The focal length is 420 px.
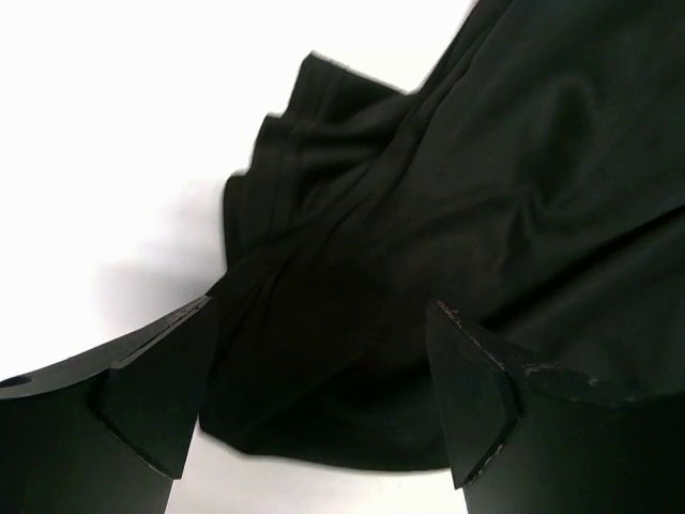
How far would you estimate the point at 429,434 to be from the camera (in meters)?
0.206

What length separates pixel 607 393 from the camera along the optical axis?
0.066 metres

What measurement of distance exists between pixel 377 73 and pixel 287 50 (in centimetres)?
3.9

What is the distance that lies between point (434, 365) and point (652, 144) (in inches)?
5.52

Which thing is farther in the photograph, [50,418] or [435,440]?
[435,440]

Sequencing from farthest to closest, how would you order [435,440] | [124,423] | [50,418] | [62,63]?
[435,440] > [62,63] > [124,423] > [50,418]

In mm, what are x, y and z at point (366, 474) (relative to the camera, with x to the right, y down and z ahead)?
(17, 110, 215)

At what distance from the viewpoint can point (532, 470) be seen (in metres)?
0.067

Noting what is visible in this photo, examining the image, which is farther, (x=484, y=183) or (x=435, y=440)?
(x=435, y=440)

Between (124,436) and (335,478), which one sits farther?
(335,478)

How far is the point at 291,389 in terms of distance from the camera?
19.6cm

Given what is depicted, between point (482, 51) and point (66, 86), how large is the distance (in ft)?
0.565

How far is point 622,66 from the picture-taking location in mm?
170

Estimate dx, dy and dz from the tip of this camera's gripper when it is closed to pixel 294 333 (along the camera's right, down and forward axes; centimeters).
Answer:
(-1.3, 1.7, 4.4)

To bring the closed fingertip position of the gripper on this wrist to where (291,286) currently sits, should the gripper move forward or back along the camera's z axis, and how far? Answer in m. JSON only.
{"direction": "forward", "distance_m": 0.040}

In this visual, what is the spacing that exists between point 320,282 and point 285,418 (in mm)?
67

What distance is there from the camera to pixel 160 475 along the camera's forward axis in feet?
0.335

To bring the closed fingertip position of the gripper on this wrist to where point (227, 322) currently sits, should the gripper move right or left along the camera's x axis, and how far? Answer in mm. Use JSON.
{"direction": "left", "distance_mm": 43}

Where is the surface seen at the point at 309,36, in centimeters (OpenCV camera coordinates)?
(-1.0, -9.4, 17.5)

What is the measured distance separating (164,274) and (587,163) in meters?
0.193

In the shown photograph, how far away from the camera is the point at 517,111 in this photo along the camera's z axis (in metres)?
0.173

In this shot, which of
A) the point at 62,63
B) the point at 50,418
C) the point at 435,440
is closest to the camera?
the point at 50,418

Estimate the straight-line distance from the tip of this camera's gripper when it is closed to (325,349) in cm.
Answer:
5.3

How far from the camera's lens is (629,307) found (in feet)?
0.648

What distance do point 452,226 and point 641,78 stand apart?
9.7 cm

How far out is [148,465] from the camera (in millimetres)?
96

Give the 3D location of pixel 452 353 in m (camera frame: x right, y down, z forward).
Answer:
(0.031, 0.025, 0.112)
